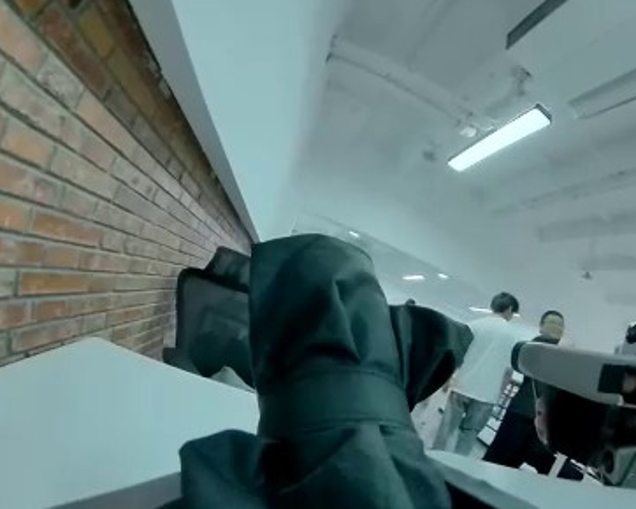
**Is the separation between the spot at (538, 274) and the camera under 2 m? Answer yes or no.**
no

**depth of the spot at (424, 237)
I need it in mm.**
3514

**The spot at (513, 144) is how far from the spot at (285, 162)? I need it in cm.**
228.0

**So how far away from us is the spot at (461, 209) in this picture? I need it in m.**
3.555

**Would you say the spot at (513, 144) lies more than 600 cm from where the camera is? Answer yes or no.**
no

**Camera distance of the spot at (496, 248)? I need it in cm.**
367.9

